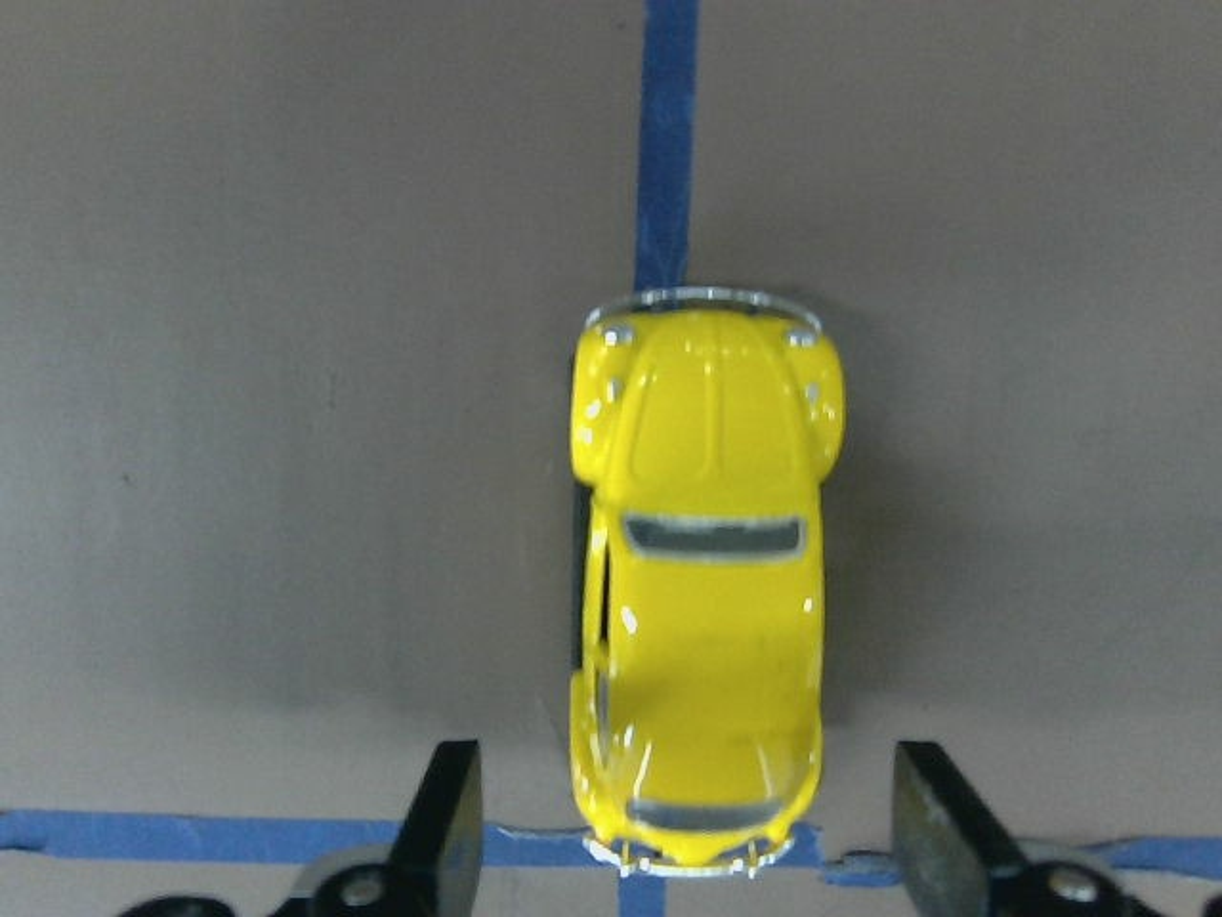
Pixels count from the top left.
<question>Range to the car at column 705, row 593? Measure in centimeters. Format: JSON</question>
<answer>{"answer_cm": 14}</answer>
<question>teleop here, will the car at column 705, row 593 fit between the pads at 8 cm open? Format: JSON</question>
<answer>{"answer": true}</answer>
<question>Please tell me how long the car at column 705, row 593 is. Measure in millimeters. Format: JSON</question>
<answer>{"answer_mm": 104}</answer>
